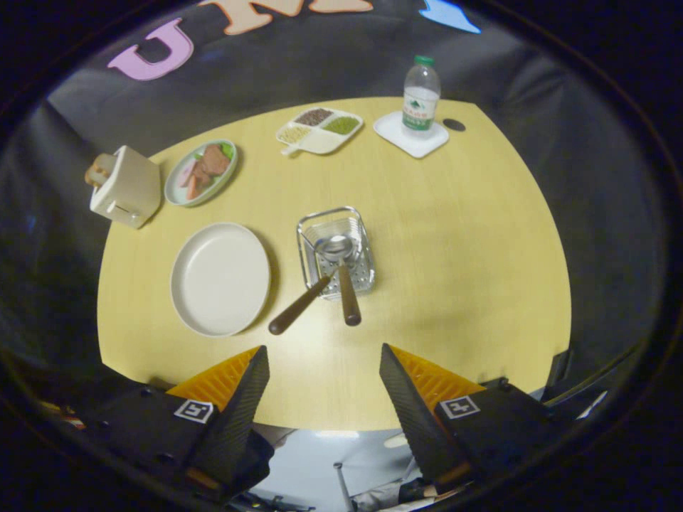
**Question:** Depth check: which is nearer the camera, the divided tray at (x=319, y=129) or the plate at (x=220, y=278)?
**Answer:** The plate

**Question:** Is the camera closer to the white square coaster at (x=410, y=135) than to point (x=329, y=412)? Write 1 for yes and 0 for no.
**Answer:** 0

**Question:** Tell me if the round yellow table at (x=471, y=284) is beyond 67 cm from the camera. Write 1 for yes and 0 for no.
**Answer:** 0

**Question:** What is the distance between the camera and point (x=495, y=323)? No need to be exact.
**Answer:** 29 cm

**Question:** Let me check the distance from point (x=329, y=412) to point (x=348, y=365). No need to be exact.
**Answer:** 10 cm

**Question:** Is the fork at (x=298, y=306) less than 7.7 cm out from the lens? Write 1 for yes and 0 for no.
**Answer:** 0

